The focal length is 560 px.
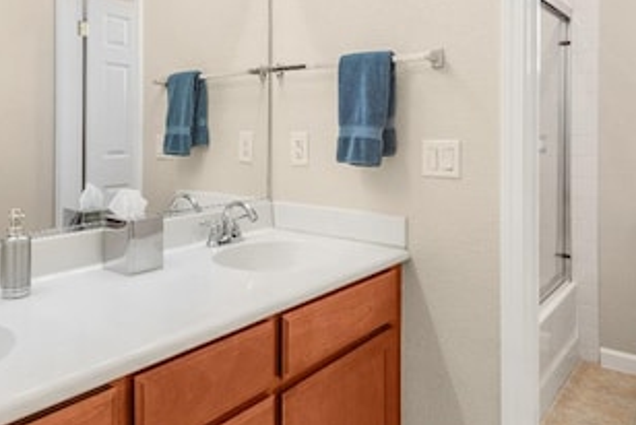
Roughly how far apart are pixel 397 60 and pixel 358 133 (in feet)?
0.83

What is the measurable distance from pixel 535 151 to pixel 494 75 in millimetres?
236

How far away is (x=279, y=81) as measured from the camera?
81.1 inches

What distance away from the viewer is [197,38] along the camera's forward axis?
187 centimetres

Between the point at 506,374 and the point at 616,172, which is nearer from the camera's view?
the point at 506,374

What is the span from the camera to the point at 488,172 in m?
1.67

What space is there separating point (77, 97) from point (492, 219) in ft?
3.99

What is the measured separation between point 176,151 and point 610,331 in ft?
7.57

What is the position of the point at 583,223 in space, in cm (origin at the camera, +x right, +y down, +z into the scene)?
(127, 3, 300)

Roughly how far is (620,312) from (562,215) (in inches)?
19.7

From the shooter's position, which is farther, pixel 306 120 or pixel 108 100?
pixel 306 120

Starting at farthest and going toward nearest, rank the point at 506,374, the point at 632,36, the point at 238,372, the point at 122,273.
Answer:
the point at 632,36 > the point at 506,374 > the point at 122,273 > the point at 238,372

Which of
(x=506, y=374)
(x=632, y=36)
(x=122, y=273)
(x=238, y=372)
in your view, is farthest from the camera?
(x=632, y=36)

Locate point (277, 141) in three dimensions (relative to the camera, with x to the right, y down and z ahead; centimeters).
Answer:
(-16, -27, 210)

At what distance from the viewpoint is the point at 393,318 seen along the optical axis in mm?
1826

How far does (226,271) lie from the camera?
1533mm

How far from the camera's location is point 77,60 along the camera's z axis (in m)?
1.47

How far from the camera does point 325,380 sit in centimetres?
151

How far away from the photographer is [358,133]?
69.0 inches

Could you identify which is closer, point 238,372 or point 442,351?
point 238,372

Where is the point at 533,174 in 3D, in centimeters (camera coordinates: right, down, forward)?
(58, -12, 165)

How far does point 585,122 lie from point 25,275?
2.63 meters

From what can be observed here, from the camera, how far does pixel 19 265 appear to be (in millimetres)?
1213
